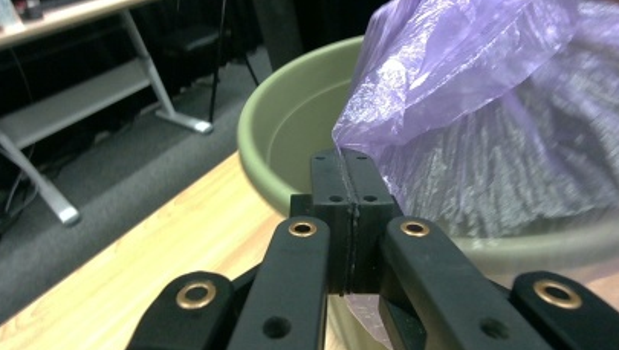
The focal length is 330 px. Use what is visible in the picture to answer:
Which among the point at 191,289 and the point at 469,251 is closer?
the point at 191,289

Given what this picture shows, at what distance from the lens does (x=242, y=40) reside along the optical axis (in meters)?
2.264

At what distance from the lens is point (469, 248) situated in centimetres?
9.1

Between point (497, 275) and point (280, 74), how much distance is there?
0.192 metres

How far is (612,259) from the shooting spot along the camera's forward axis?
0.088 meters

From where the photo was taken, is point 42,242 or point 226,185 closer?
point 226,185

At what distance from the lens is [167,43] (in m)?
1.778

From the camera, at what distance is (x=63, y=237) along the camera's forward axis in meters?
1.356

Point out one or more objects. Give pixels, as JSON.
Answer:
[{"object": "film", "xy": [485, 104]}]

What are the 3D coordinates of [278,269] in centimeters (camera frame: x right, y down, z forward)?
(-0.6, 1.8, 6.2)

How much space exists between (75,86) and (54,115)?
19.1 centimetres

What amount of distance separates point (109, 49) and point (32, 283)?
1.236 meters

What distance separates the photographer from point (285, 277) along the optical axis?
60mm

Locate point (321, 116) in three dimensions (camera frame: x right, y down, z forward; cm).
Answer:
(1.0, -4.8, 27.4)

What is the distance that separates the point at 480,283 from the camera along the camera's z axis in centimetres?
5.8

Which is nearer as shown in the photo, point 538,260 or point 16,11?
point 538,260

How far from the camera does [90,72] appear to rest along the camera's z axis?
175.7cm

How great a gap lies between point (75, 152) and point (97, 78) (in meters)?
0.430
